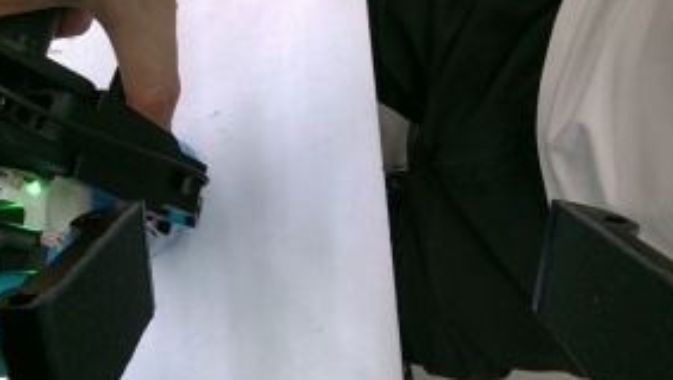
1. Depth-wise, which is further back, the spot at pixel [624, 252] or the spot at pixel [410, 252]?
spot at pixel [410, 252]
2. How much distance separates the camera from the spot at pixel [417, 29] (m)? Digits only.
0.448
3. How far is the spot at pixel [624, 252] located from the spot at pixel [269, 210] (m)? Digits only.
0.328
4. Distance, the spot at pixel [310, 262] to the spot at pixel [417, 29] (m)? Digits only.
0.216
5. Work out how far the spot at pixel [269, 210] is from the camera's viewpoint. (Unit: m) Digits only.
0.395
